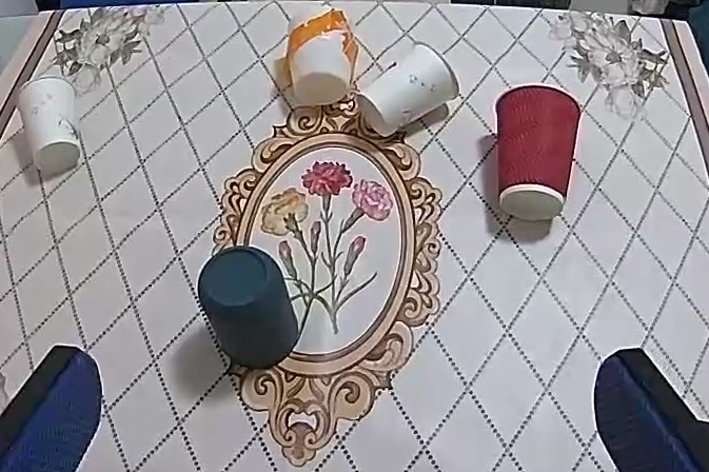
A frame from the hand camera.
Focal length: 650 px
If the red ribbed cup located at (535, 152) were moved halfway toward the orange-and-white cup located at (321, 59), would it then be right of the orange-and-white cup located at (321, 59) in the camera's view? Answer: Yes
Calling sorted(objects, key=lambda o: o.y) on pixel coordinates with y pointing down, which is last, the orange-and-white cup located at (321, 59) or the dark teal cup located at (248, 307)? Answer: The dark teal cup
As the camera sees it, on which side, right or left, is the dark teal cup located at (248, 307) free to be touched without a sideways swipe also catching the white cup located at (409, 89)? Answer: Left
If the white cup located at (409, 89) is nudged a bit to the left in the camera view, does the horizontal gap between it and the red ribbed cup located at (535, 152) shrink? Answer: No
